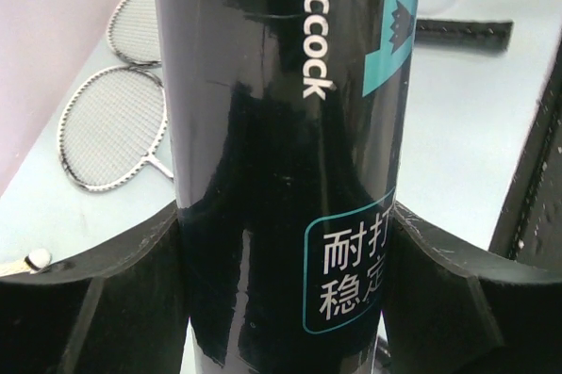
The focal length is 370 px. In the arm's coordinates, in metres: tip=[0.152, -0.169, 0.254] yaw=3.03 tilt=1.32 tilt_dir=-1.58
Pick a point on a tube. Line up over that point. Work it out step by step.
Tube: pixel (287, 21)
Spot straight below the gripper: (289, 197)
Gap right in the picture ≈ 0.032 m
Gap up in the picture ≈ 0.007 m
Picture right, in the arm's axes = (cos(yaw), sin(yaw)) = (cos(3.03), sin(3.03)) = (-0.994, 0.111)
Picture up, in the arm's axes = (-sin(yaw), cos(yaw)) = (-0.111, -0.994)
Move = gap right × picture right + gap up × picture up = 0.032 × (-0.994, 0.111) + 0.007 × (-0.111, -0.994) = (-0.033, -0.003) m
New position = tip + move = (0.152, -0.169) + (-0.033, -0.003) = (0.119, -0.172) m
Distance to move = √((-0.033)² + (-0.003)²) = 0.033 m
Lined up already (within 0.02 m)? 0.033 ≥ 0.02, so no
